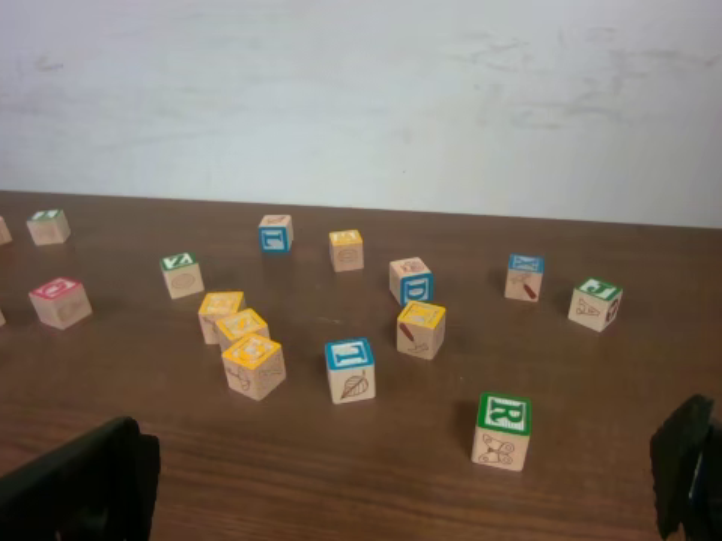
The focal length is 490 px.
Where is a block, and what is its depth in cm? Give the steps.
Location: (503, 426)
Endpoints: (497, 466), (508, 397)
Size in pixels = √((508 − 497)² + (466 − 397)²) = 70 px
True size ≈ 4.1 cm
Depth = focal length × true size / size in pixels = 490 × 4.1 / 70 = 28.7 cm
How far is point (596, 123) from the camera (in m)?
0.56
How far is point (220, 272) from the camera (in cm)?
50.8
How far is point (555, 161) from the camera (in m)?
0.59
